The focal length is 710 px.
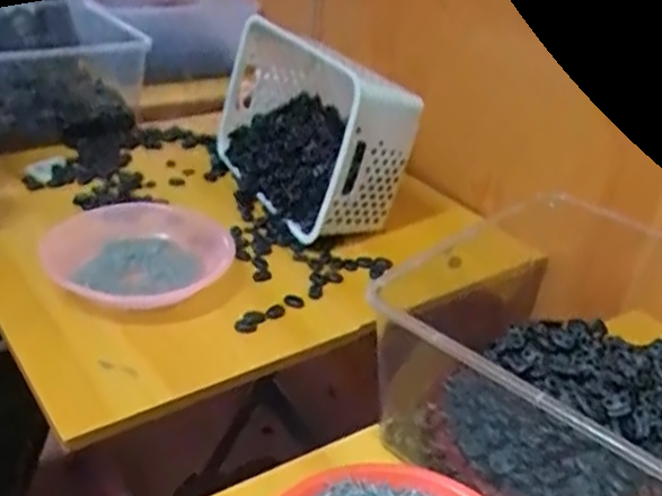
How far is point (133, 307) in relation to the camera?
2.246ft

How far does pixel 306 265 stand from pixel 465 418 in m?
0.284

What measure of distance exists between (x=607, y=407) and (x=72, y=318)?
1.554ft

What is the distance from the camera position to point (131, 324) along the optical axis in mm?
682

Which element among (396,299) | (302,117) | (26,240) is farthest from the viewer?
(302,117)

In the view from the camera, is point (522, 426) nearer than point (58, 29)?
Yes

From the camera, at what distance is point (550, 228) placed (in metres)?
0.825

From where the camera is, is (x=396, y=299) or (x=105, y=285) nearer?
(x=105, y=285)

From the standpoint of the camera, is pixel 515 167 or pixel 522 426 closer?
pixel 522 426

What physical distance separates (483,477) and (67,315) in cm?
40.0

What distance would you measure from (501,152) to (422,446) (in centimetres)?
71.9

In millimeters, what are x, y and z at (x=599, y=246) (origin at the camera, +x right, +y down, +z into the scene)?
(314, -2, 833)

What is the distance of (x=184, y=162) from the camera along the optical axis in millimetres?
1011

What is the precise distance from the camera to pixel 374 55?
1.161 meters

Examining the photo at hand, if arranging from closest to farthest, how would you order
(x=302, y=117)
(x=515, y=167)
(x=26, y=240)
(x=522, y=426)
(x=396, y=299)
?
1. (x=522, y=426)
2. (x=396, y=299)
3. (x=26, y=240)
4. (x=302, y=117)
5. (x=515, y=167)

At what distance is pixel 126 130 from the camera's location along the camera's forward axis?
1.039 meters

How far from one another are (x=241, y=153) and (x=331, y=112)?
132 mm

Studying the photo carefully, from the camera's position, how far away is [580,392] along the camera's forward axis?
582 millimetres

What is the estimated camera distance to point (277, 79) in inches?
39.16

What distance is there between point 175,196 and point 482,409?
497 millimetres

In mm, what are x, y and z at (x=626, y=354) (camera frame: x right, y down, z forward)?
(260, 94, 627)

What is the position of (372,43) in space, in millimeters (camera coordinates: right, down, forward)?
(67, -329, 1145)

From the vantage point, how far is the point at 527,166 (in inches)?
46.86
